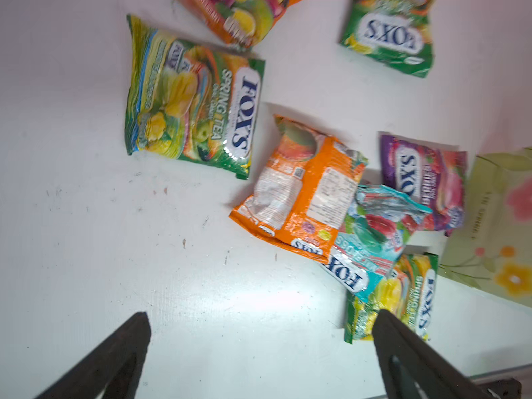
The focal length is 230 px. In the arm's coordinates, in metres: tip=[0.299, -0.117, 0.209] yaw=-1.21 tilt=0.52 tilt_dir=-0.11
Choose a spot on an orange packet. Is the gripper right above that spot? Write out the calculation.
Orange packet: at (292, 213)
Spot straight below the gripper: (215, 239)
Offset right in the picture ≈ 0.086 m
Offset up in the picture ≈ 0.033 m
Picture right, in the arm's axes = (cos(yaw), sin(yaw)) = (cos(-1.21), sin(-1.21)) = (0.353, -0.936)
Picture up, in the arm's axes = (-sin(yaw), cos(yaw)) = (0.936, 0.353)
Move = offset right × picture right + offset up × picture up = 0.086 × (0.353, -0.936) + 0.033 × (0.936, 0.353) = (0.061, -0.069) m
New position = tip + move = (0.299, -0.117) + (0.061, -0.069) = (0.360, -0.186) m
Length of the move = √(0.061² + (-0.069)²) = 0.092 m
Lined up (within 0.02 m)? 0.092 ≥ 0.02, so no
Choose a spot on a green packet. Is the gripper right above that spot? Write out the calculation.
Green packet: at (193, 93)
Spot straight below the gripper: (215, 239)
Offset right in the picture ≈ -0.026 m
Offset up in the picture ≈ 0.154 m
Picture right, in the arm's axes = (cos(yaw), sin(yaw)) = (cos(-1.21), sin(-1.21)) = (0.353, -0.936)
Picture up, in the arm's axes = (-sin(yaw), cos(yaw)) = (0.936, 0.353)
Move = offset right × picture right + offset up × picture up = -0.026 × (0.353, -0.936) + 0.154 × (0.936, 0.353) = (0.135, 0.079) m
New position = tip + move = (0.299, -0.117) + (0.135, 0.079) = (0.434, -0.038) m
Length of the move = √(0.135² + 0.079²) = 0.156 m
Lined up (within 0.02 m)? 0.156 ≥ 0.02, so no
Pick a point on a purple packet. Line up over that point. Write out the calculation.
Purple packet: at (424, 171)
Spot straight below the gripper: (215, 239)
Offset right in the picture ≈ 0.295 m
Offset up in the picture ≈ 0.086 m
Picture right, in the arm's axes = (cos(yaw), sin(yaw)) = (cos(-1.21), sin(-1.21)) = (0.353, -0.936)
Picture up, in the arm's axes = (-sin(yaw), cos(yaw)) = (0.936, 0.353)
Move = offset right × picture right + offset up × picture up = 0.295 × (0.353, -0.936) + 0.086 × (0.936, 0.353) = (0.185, -0.246) m
New position = tip + move = (0.299, -0.117) + (0.185, -0.246) = (0.484, -0.363) m
Length of the move = √(0.185² + (-0.246)²) = 0.308 m
Lined up already (within 0.02 m)? 0.308 ≥ 0.02, so no
